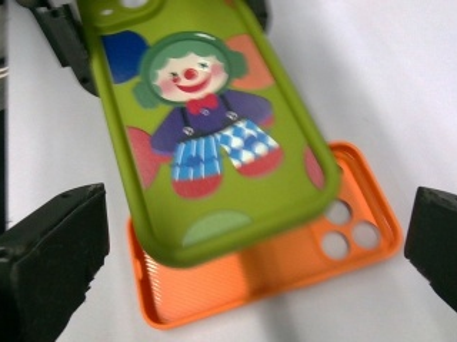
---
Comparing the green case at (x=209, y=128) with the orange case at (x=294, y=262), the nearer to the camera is the green case.
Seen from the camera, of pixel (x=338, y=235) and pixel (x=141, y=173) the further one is pixel (x=338, y=235).
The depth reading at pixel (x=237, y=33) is 12.8 centimeters.
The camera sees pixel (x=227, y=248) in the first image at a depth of 9.9 centimeters.
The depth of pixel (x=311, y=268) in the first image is 17.7 centimeters.
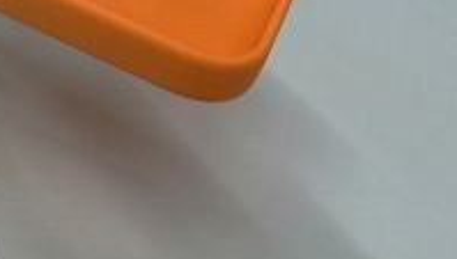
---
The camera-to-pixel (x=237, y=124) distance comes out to 19.6 centimeters.
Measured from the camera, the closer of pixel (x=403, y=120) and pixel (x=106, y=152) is pixel (x=106, y=152).
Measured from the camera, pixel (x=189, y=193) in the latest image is 17.1 centimeters away.
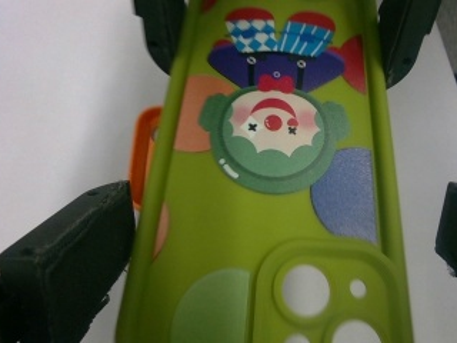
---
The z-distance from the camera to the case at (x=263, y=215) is 8.3 centimeters.
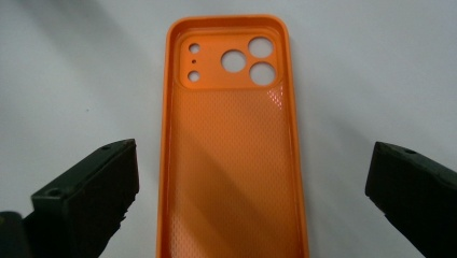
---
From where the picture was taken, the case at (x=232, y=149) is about 13.4 centimeters away.
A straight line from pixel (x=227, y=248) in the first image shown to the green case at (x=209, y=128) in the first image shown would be 4.2 centimeters long.
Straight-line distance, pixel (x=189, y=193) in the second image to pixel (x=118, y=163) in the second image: 2.7 centimeters.
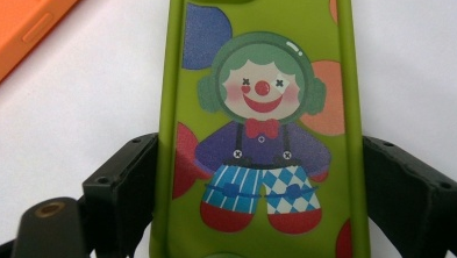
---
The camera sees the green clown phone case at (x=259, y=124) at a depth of 7.5 centimeters.
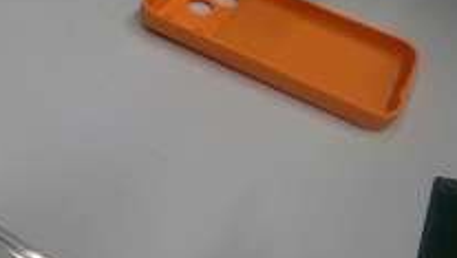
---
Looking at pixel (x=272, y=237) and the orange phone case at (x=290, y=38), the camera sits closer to pixel (x=272, y=237).
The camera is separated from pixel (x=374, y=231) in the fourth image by 12.1 centimeters.
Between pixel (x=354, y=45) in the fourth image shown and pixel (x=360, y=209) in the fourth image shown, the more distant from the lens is pixel (x=354, y=45) in the fourth image shown.
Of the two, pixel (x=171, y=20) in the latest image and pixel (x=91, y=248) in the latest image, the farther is pixel (x=171, y=20) in the latest image.
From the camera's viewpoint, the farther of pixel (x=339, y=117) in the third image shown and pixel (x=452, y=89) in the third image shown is pixel (x=452, y=89) in the third image shown.
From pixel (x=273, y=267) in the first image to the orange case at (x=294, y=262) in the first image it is 1.3 centimeters.
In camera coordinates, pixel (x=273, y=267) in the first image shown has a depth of 17.9 centimeters.
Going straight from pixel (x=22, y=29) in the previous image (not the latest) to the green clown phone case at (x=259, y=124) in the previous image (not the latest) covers 11.7 centimeters.
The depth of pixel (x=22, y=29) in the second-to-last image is 11.4 centimeters.
